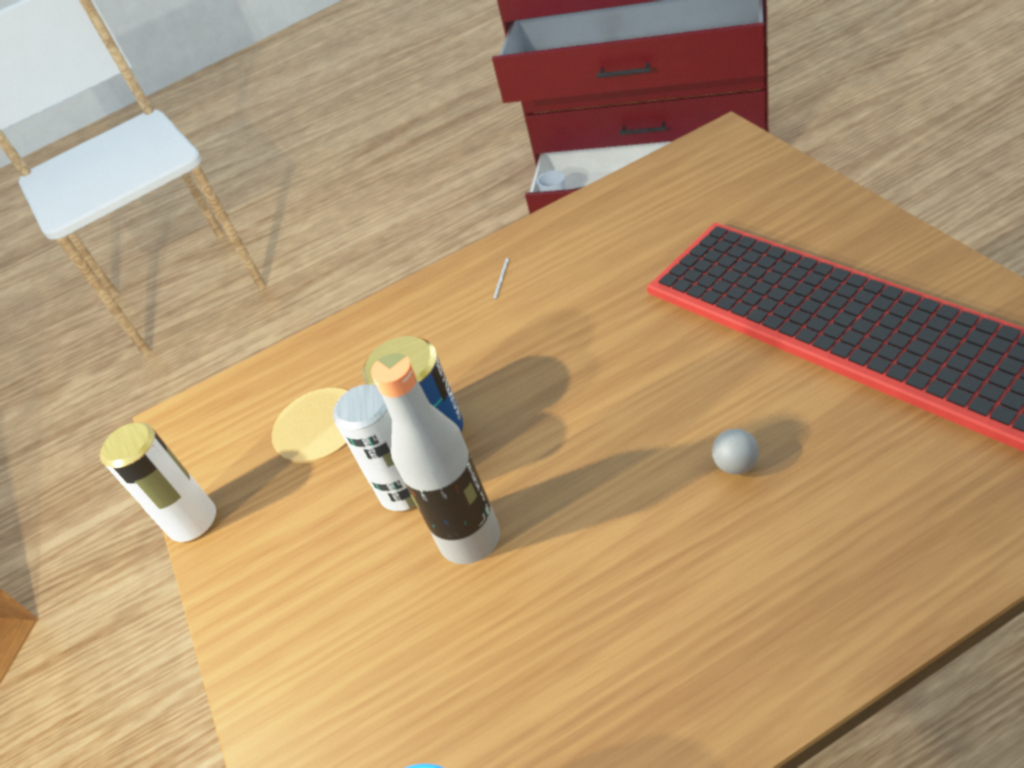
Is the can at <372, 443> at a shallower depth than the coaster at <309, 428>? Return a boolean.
true
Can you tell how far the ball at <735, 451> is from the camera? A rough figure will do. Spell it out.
thirty inches
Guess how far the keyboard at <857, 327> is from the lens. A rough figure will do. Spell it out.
thirty-four inches
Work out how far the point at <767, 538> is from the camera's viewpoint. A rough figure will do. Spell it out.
twenty-nine inches
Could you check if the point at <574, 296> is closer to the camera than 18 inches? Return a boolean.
false
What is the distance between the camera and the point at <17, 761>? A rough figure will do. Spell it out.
sixty-eight inches
